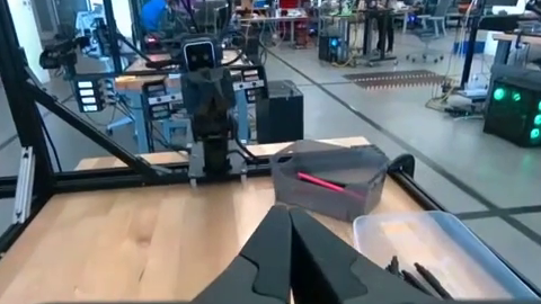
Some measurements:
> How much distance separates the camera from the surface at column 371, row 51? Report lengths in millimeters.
Roughly 5892 millimeters
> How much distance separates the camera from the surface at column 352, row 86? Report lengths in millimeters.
Roughly 5152 millimeters
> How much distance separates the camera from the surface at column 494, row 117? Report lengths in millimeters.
Roughly 3499 millimeters
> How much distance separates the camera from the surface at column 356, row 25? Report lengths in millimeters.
Roughly 5732 millimeters
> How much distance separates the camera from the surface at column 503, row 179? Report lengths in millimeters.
Roughly 2669 millimeters
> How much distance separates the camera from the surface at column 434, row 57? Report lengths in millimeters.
Roughly 5582 millimeters
